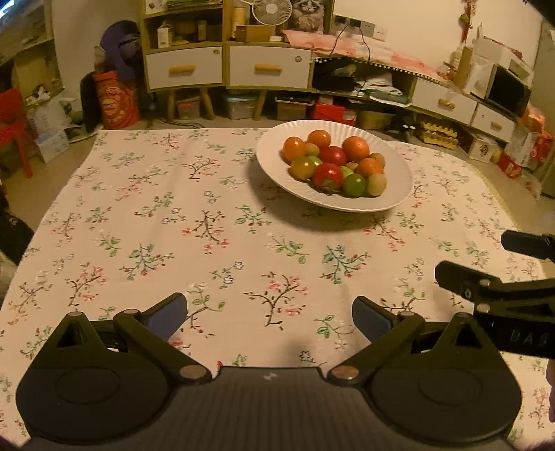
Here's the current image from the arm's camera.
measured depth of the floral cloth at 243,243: 0.266m
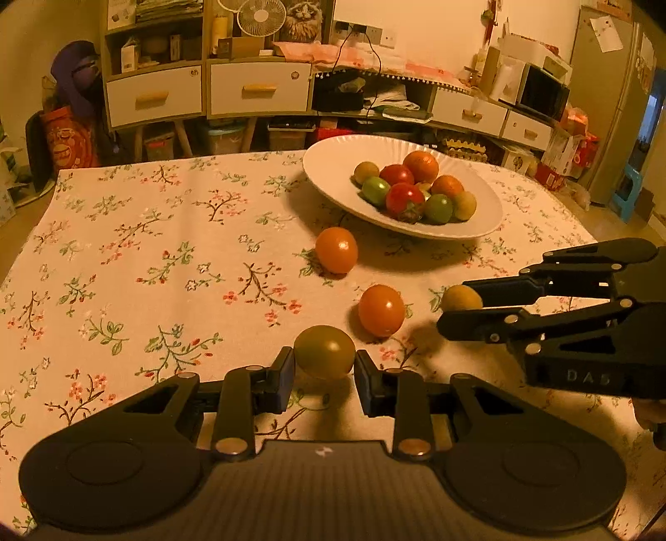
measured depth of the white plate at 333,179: 0.295m
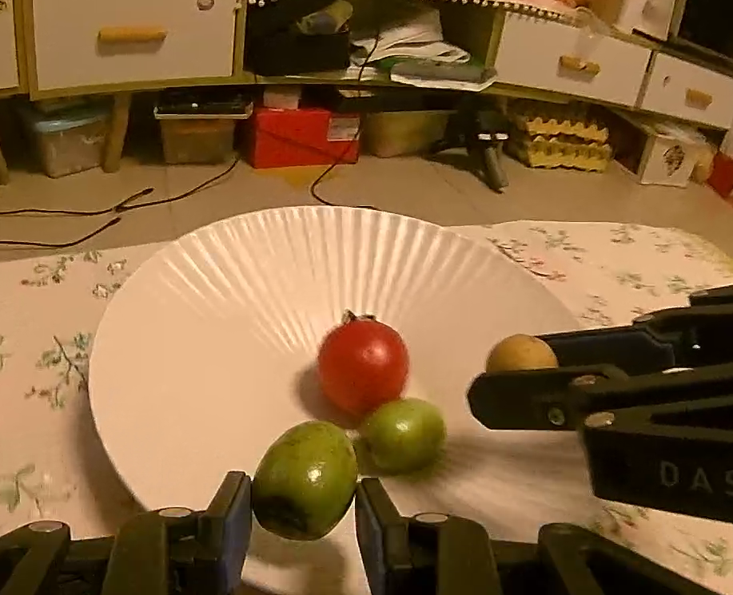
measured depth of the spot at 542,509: 0.192m
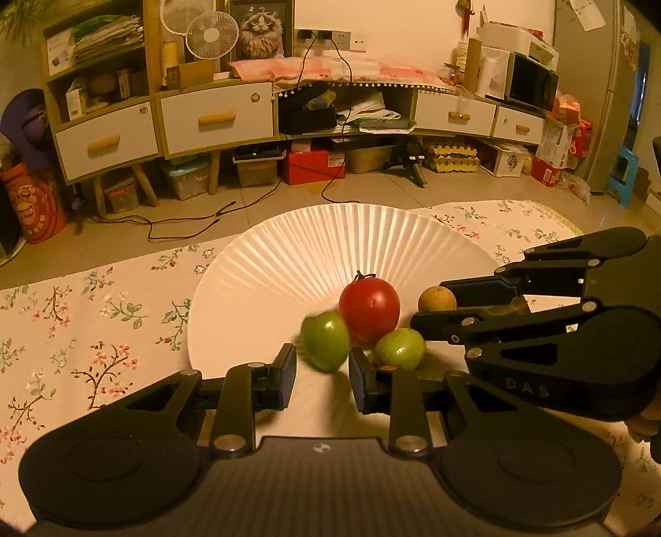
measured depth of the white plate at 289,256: 0.223m
